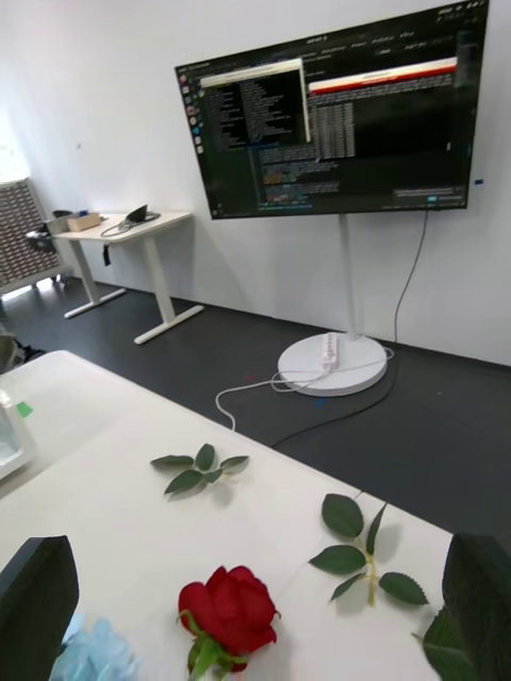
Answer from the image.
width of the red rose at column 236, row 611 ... 7.0cm
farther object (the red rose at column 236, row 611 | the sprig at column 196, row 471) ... The sprig
